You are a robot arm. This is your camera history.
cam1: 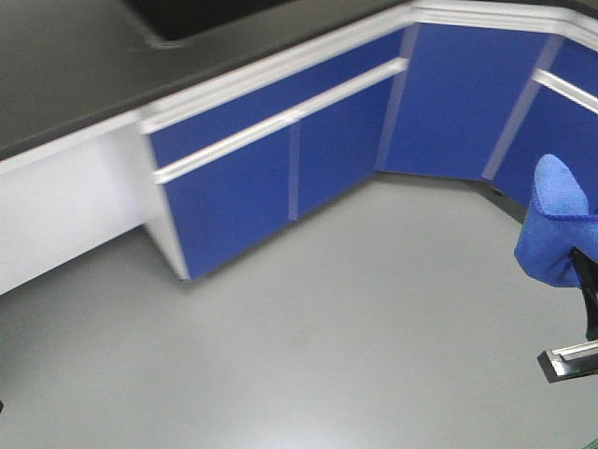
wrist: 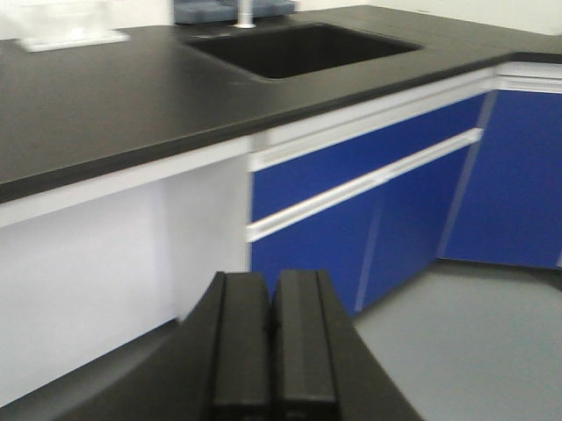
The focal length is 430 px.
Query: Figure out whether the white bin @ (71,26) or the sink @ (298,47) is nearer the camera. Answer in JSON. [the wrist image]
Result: {"answer": "white bin"}
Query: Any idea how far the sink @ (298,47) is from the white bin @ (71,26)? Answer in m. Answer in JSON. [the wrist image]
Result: {"answer_m": 0.585}
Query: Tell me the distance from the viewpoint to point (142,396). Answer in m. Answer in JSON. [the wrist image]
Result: {"answer_m": 0.069}
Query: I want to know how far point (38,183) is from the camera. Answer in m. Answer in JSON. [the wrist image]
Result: {"answer_m": 0.485}
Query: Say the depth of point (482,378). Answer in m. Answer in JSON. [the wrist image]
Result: {"answer_m": 1.118}
